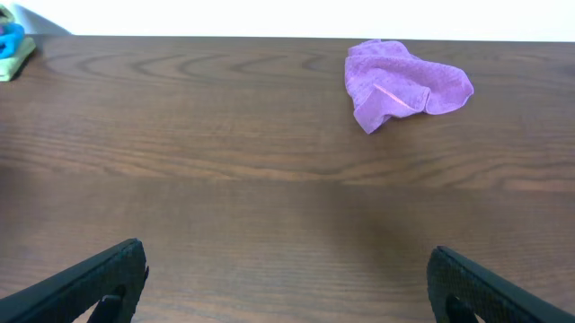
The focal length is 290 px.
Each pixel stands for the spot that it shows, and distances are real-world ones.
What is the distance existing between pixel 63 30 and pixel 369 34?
68.0 centimetres

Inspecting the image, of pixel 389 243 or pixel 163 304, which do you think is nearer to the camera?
pixel 163 304

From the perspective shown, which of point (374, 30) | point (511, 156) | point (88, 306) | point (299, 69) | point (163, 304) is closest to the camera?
point (88, 306)

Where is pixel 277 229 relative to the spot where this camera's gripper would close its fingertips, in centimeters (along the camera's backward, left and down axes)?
(-27.7, 0.9, 5.3)

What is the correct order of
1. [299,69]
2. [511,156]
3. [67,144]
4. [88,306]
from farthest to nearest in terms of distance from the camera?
[299,69] > [67,144] > [511,156] > [88,306]

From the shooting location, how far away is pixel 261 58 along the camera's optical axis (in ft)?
1.864

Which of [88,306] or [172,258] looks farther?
[172,258]

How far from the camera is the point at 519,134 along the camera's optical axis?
0.452 m

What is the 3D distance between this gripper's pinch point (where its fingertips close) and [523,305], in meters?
0.061

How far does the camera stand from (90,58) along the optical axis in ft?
1.904

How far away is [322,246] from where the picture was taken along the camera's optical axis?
35.8 cm

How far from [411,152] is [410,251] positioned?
152mm

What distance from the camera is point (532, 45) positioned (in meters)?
0.579

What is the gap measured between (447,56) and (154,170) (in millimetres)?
570

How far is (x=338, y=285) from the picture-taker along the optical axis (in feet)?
1.089

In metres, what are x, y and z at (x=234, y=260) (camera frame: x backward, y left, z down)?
(-0.350, 0.060, 0.121)

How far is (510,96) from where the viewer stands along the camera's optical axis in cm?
49.9

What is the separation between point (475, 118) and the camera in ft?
1.545

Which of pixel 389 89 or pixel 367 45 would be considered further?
pixel 367 45

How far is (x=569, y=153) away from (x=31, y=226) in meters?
0.762

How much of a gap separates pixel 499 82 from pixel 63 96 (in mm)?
783

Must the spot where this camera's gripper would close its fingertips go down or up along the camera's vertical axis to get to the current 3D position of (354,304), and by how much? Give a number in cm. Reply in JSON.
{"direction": "down", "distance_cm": 12.5}

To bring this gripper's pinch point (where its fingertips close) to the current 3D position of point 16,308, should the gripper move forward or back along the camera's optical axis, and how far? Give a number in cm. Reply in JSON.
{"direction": "back", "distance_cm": 3.7}

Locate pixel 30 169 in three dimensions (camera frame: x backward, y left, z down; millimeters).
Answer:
(-432, 379, 13)

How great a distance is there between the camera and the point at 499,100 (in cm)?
49.4

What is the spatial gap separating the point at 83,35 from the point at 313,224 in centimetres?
64.3

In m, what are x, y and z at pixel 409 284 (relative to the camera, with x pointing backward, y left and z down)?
(-0.331, -0.142, 0.143)
